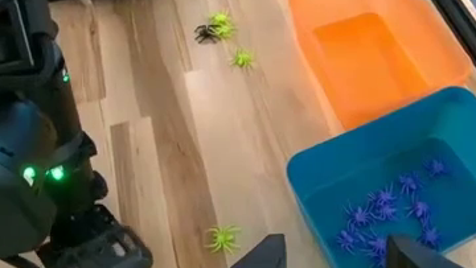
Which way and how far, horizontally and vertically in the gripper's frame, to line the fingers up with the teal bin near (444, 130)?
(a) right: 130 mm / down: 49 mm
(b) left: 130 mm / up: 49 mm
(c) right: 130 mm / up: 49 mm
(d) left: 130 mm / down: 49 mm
a
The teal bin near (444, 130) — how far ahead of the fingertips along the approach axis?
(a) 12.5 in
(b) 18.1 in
a
